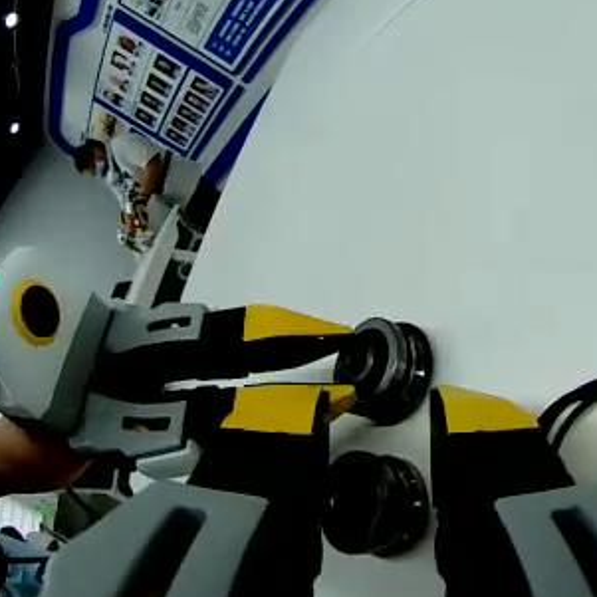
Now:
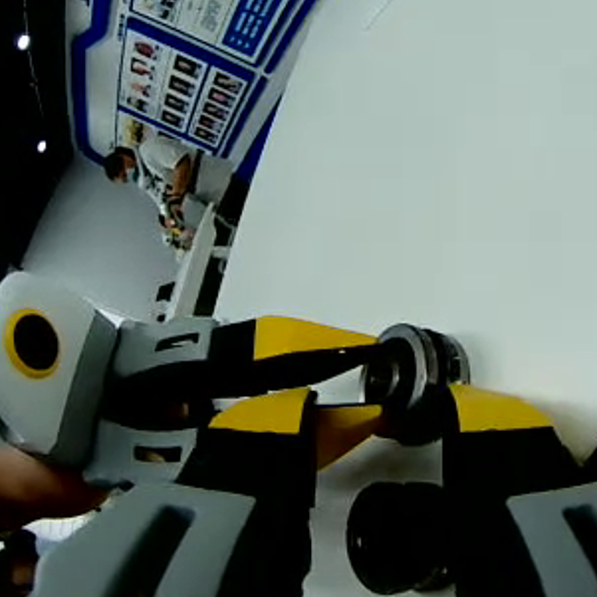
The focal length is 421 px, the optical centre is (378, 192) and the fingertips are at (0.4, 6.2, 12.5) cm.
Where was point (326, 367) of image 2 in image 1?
[307, 352]
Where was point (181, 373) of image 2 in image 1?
[172, 352]
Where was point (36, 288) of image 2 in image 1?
[40, 264]
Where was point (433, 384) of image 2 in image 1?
[402, 369]
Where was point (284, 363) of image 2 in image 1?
[270, 346]
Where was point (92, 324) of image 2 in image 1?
[89, 301]
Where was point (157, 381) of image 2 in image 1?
[148, 358]
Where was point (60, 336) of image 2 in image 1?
[61, 308]
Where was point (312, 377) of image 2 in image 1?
[295, 360]
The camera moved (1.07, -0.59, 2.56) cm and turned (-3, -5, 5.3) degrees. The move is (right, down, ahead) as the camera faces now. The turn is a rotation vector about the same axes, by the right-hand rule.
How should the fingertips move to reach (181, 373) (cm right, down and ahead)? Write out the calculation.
In image 1: (172, 352)
Lens distortion: significant, but it mostly cancels in the depth
Without the rotation = (172, 352) rotated by (3, 5, -5.3) degrees = (233, 338)
Disparity in x = 233 - 181 = 52 px
Pixels from centre = 233 - 378 = -145 px
Depth = (focal length · move right - pixels from centre · move ahead) / disparity = (421 · 1.07 - (-145) · 2.56) / 52 = (450.47 - (-371.2)) / 52 = 821.67 / 52 = 15.8 cm
Right of the camera ≈ -8.7 cm
Down from the camera ≈ 8.0 cm
From the fingertips = (right, down, depth) - fingertips = (-8.7, 8.0, 15.8) - (0.4, 6.2, 12.5) = (-9.1, 1.8, 3.3) cm
Would the fingertips close on that exact spot? no
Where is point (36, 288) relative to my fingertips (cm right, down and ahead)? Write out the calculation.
In image 1: (40, 264)
Lens distortion: too large to triangulate
Depth by eye ≈ 13.7 cm
Right of the camera ≈ -15.1 cm
Down from the camera ≈ 4.2 cm
From the fingertips = (right, down, depth) - fingertips = (-15.1, 4.2, 13.7) - (0.4, 6.2, 12.5) = (-15.5, -2.0, 1.2) cm
Would the fingertips close on that exact spot? no
